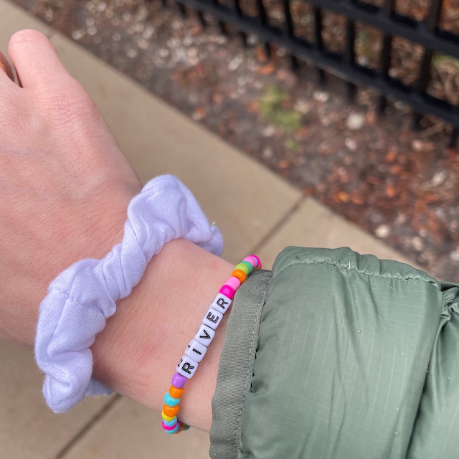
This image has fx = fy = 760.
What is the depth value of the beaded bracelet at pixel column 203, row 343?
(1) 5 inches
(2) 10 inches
(2) 10 inches
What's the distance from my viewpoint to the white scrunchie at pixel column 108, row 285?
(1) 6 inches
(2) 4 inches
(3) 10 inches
(3) 10 inches
